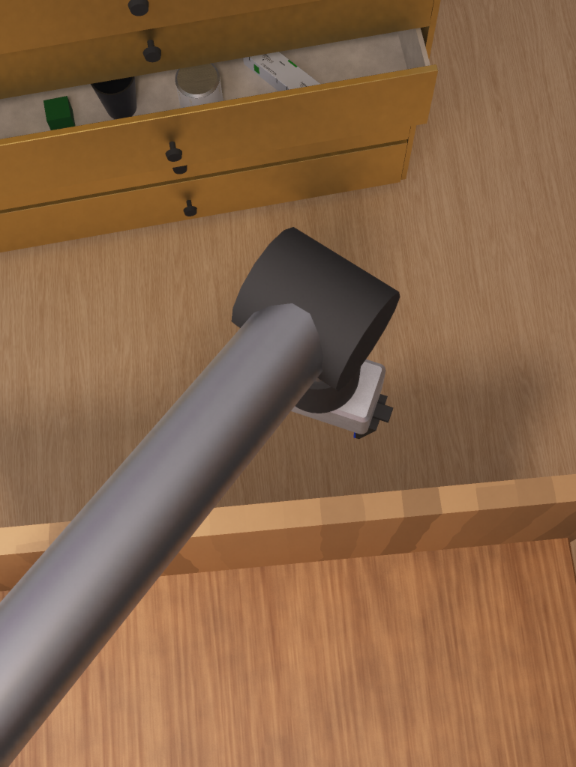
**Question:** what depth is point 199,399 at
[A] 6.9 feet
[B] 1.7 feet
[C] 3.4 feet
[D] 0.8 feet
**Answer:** [B] 1.7 feet

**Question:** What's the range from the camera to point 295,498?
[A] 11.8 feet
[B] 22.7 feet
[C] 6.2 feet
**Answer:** [C] 6.2 feet

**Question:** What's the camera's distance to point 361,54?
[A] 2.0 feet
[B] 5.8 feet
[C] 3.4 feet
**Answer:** [B] 5.8 feet

